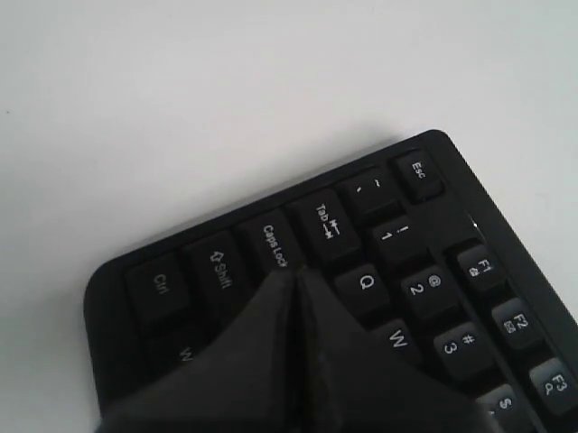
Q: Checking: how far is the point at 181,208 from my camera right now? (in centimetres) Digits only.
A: 17.0
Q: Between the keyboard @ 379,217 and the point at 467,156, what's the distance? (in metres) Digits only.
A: 0.060
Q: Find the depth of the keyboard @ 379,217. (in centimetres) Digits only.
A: 15.1
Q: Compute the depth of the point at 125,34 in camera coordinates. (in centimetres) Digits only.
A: 20.2
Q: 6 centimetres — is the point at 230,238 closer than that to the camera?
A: no
